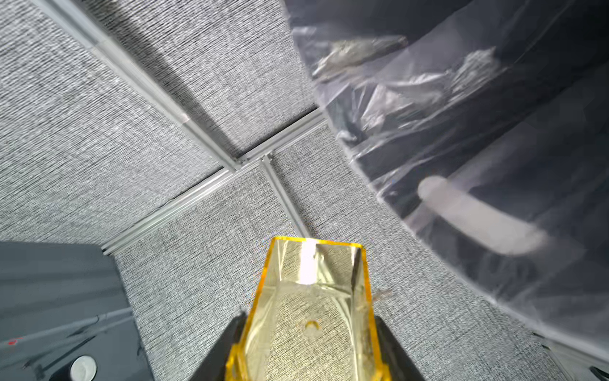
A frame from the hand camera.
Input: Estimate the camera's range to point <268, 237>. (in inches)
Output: Point <268, 237> sits about 30.0 in away.
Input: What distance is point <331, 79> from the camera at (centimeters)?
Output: The camera is 19.0 cm from point <331, 79>.
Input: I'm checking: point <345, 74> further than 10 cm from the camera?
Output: Yes.
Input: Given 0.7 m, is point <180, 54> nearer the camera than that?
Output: Yes.
